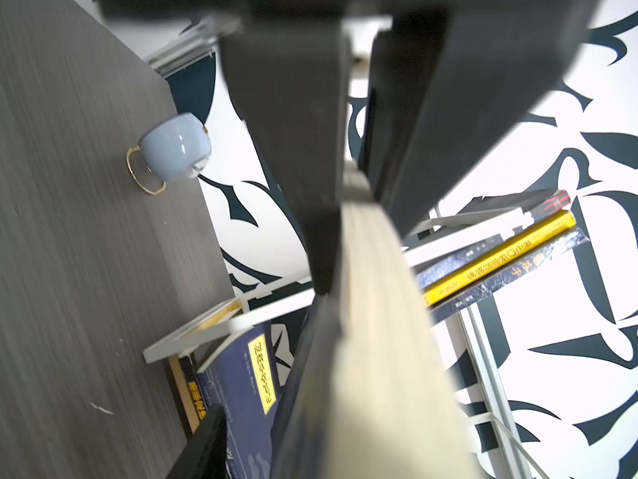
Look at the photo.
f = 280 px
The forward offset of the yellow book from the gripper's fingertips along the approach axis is 16.7 cm.
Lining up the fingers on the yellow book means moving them 24.0 cm to the right and 0.2 cm up.
